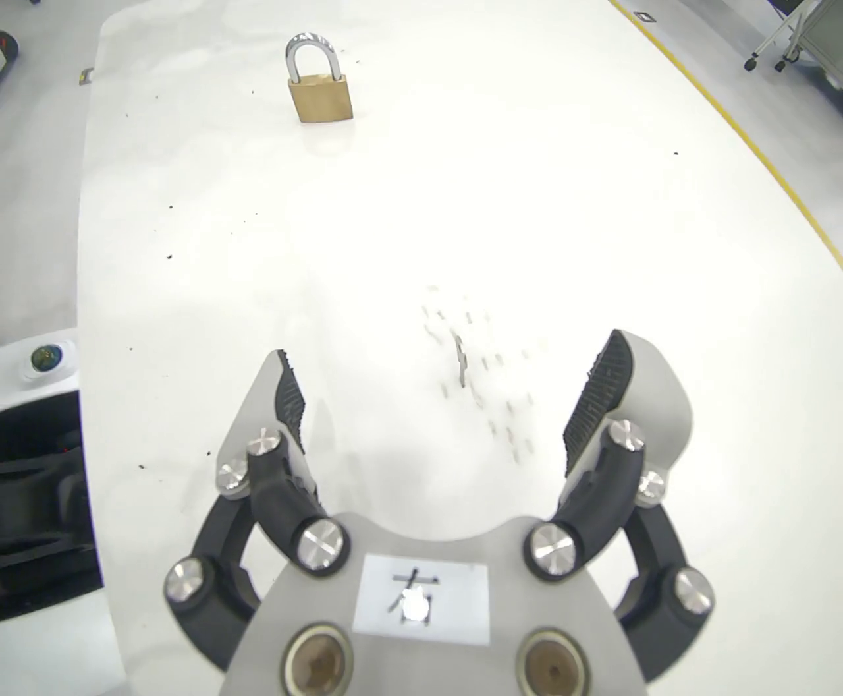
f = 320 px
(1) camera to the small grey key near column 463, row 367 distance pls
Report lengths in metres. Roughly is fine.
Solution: 0.19 metres
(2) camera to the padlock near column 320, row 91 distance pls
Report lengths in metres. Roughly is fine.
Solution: 0.24 metres
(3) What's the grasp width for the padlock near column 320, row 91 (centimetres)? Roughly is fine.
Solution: 4 centimetres
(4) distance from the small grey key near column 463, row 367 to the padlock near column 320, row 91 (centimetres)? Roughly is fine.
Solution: 24 centimetres
